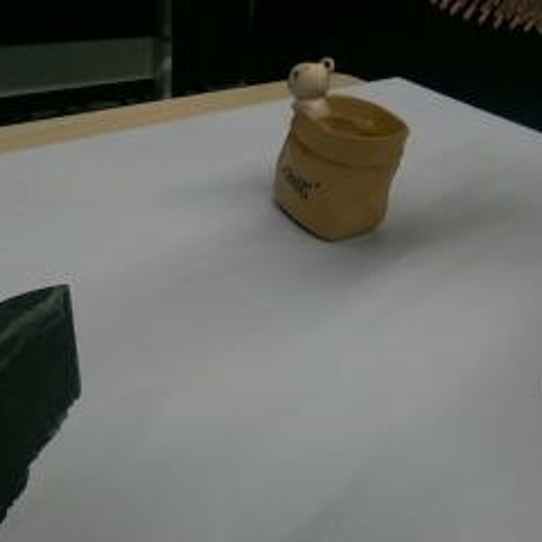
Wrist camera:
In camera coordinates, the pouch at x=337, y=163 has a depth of 0.306 m.
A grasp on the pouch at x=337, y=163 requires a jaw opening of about 0.076 m.
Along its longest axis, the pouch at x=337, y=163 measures 0.108 m.
